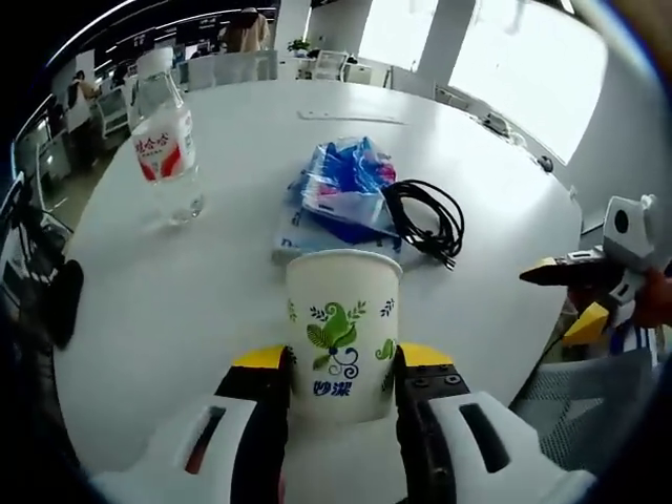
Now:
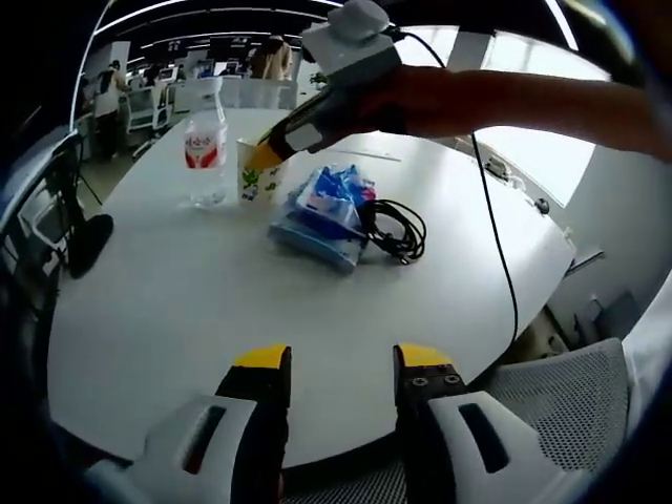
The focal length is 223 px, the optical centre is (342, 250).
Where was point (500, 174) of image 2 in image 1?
[500, 131]
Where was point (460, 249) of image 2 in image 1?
[492, 231]
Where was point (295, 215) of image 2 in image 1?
[304, 220]
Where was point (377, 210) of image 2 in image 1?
[402, 194]
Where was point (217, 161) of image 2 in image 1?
[183, 162]
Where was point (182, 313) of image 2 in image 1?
[187, 390]
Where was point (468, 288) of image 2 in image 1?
[508, 281]
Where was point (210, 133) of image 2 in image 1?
[165, 128]
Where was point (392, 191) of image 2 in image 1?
[408, 163]
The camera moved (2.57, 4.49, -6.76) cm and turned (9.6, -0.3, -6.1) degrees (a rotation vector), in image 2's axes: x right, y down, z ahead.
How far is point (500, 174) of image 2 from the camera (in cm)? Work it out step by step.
Match in image 1: (500, 131)
Lens distortion: too large to triangulate
Depth by eye ≈ 130.5 cm
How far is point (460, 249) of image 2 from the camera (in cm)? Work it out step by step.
Match in image 1: (492, 231)
Lens distortion: too large to triangulate
Depth by eye ≈ 34.6 cm
